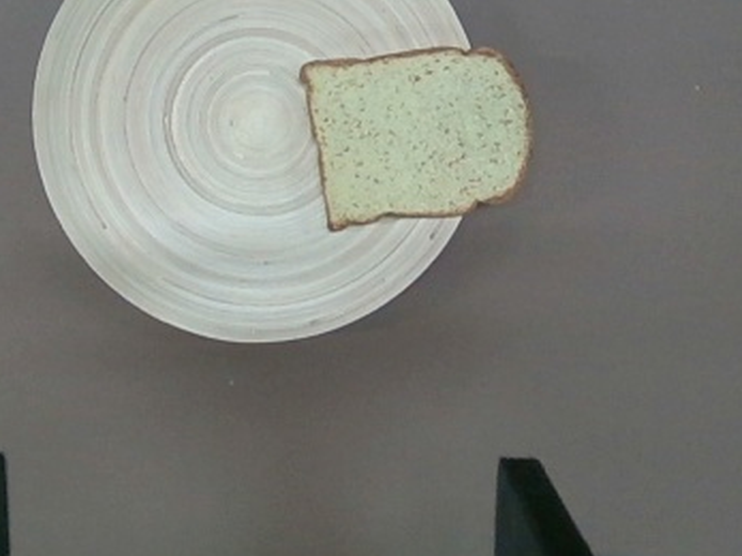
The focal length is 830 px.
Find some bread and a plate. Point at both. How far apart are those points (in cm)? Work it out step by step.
Bread: at (422, 131), depth ≈ 53.7 cm
Plate: at (176, 150), depth ≈ 58.0 cm
Gap in the image plane ≈ 16.6 cm
Depth gap = 58.0 - 53.7 = 4.3 cm
Total distance = √(gap in the image plane² + depth gap²) = √(16.6² + 4.3²) = 17.1 cm
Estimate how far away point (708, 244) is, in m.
0.604
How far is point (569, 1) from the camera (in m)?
0.573
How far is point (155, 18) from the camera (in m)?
0.556
